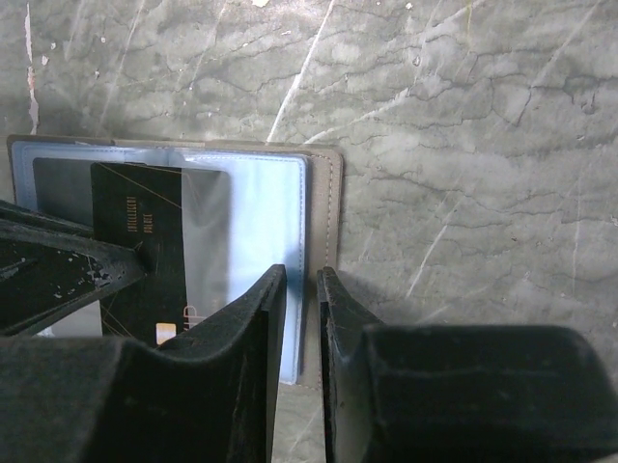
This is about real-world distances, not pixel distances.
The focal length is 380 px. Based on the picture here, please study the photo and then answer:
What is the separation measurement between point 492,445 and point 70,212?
0.654ft

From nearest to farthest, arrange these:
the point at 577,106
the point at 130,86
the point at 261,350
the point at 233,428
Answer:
1. the point at 233,428
2. the point at 261,350
3. the point at 577,106
4. the point at 130,86

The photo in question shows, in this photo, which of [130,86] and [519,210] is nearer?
[519,210]

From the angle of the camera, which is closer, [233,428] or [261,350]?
[233,428]

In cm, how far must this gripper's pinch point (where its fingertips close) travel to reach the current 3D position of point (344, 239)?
1.9

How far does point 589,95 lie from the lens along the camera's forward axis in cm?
11.8

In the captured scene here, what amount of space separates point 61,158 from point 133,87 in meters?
0.050

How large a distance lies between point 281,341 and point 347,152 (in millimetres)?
73

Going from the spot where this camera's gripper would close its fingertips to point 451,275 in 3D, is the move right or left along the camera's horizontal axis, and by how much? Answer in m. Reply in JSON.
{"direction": "right", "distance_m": 0.053}

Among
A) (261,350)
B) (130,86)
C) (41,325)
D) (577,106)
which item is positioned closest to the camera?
(261,350)

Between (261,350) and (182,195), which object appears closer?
(261,350)

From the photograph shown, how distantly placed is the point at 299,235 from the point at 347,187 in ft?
0.088

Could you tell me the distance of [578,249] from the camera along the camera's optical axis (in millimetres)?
127

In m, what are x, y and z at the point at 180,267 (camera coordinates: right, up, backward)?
(-0.060, -0.017, -0.167)

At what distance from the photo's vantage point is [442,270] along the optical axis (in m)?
0.141

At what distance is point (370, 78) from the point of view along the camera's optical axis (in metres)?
0.136

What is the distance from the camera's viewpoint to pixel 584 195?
0.405 feet

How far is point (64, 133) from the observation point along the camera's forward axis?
181 mm

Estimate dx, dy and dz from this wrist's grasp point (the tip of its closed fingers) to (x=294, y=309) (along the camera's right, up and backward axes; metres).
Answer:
(-0.006, -0.017, -0.009)

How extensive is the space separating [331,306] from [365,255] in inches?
2.04

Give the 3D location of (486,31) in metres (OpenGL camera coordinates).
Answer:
(0.055, 0.065, -0.123)

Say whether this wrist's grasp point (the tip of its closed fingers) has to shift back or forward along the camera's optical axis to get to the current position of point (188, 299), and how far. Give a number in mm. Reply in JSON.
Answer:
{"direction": "forward", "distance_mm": 20}

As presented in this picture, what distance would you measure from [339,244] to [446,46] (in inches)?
3.14

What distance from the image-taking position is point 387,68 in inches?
5.26

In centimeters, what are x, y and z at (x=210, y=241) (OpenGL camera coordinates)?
(-4.6, -0.5, -16.3)

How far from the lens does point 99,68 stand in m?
0.168

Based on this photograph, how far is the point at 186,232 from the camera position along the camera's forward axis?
6.42 inches
